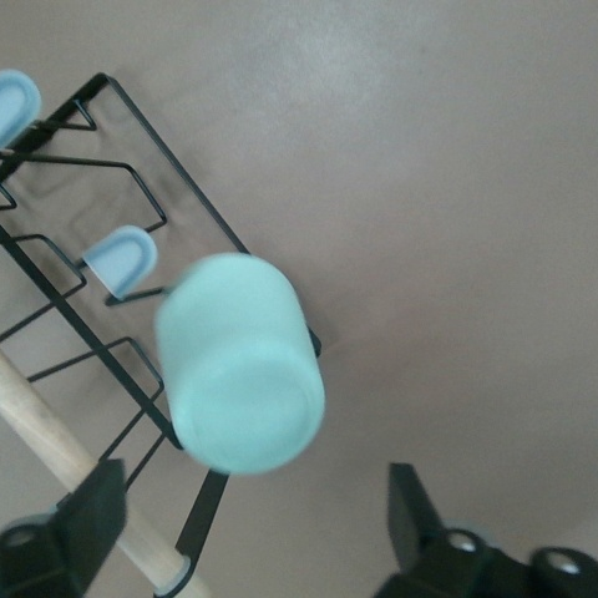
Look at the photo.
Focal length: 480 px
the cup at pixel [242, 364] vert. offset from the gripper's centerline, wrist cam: Up by 1.3 inches.
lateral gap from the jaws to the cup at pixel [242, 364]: Left by 0.3 inches.
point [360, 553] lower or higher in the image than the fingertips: Lower.
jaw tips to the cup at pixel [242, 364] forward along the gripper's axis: 0.9 inches.
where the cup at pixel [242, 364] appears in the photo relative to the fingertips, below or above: Above.
